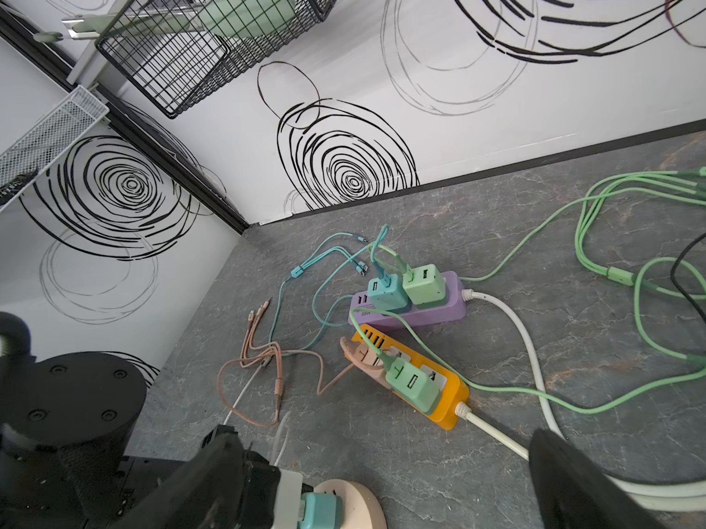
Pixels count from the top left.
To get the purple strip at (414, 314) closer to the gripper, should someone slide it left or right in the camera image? left
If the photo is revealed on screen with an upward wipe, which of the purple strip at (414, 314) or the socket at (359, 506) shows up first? the socket
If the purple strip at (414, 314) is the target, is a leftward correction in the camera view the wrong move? yes
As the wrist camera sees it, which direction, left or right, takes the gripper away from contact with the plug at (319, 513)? right
